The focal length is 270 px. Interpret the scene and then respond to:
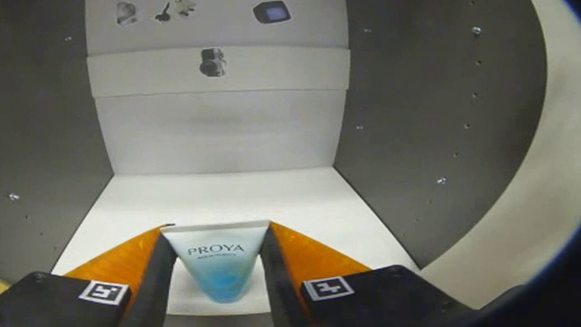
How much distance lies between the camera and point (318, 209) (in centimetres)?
35.2

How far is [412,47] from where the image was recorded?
228mm

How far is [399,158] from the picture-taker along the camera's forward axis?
0.286 meters

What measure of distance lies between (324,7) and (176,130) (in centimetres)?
29.3

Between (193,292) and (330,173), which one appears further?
(330,173)

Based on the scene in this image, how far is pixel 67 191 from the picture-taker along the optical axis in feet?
0.754

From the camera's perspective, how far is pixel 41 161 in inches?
7.13

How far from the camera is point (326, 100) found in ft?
1.278

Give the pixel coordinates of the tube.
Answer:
(217, 270)

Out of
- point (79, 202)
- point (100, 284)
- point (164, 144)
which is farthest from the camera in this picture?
point (164, 144)

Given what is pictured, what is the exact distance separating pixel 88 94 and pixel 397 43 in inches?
15.14

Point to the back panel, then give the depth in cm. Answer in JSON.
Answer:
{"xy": [217, 7], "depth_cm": 28.4}

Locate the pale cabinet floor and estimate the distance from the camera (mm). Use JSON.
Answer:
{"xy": [210, 199], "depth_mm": 347}

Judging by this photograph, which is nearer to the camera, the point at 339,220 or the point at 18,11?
the point at 18,11

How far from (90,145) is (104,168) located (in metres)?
0.057

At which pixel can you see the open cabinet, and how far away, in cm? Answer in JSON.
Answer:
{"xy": [217, 133], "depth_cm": 37.5}

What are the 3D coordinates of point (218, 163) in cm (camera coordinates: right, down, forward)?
(-10.8, 0.0, 40.1)

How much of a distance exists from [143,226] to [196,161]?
146mm

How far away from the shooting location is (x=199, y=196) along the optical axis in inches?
13.82

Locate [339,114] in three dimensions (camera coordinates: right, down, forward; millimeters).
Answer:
(78, -82, 407)

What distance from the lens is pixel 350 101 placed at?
380mm
